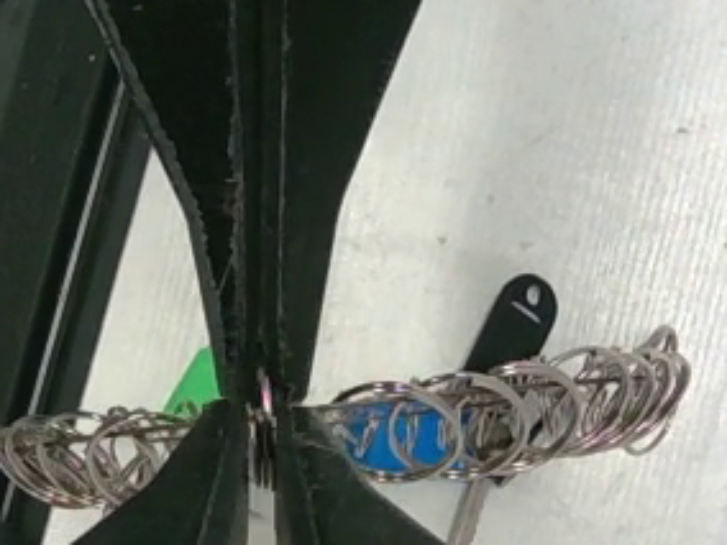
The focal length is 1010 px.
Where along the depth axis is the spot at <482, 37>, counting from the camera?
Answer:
34.7 cm, roughly.
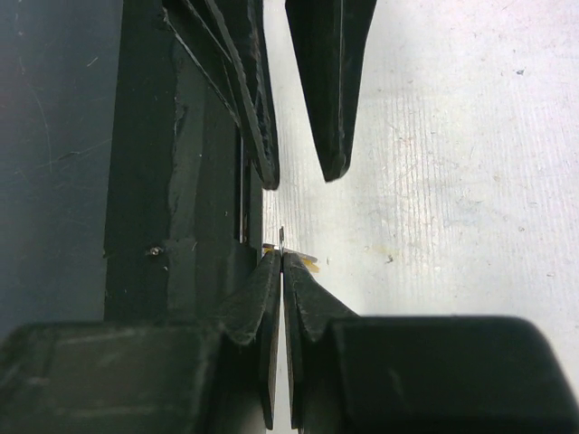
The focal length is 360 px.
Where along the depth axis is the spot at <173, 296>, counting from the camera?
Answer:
31.7 cm, roughly.
